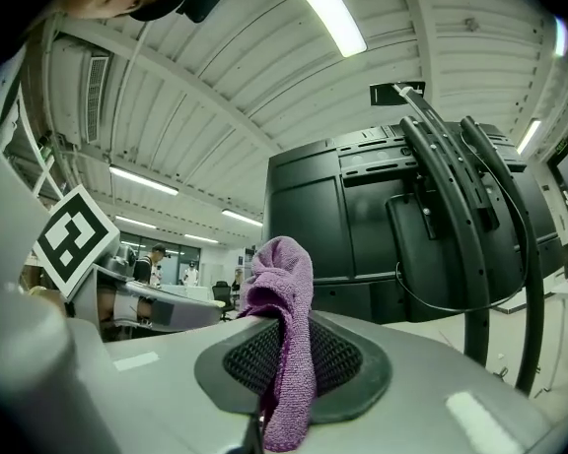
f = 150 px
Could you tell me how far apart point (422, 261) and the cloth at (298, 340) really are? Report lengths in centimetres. 33
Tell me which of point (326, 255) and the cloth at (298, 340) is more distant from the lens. point (326, 255)
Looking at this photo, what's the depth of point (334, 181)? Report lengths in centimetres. 45
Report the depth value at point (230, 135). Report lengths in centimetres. 181
